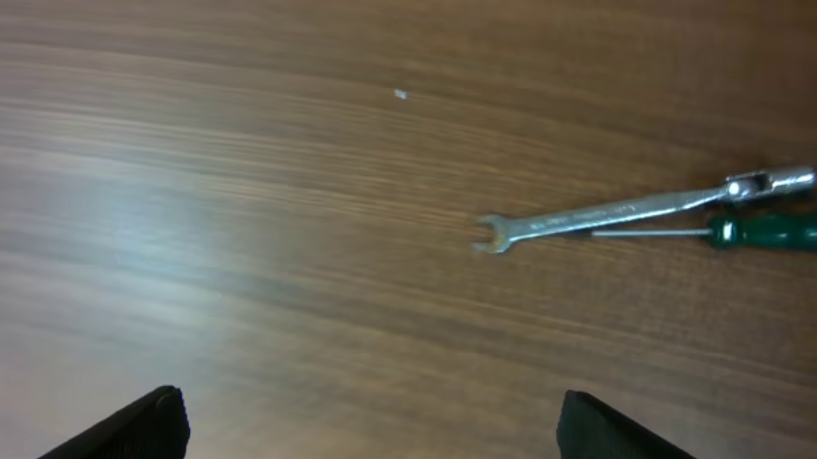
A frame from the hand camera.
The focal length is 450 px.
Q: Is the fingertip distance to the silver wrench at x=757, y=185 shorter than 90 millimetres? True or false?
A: false
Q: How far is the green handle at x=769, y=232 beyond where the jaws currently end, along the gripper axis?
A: Estimated 11.7 centimetres.
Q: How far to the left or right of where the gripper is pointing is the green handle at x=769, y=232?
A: Approximately 18.2 centimetres right.
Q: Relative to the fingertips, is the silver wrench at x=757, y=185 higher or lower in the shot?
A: The silver wrench at x=757, y=185 is higher in the shot.
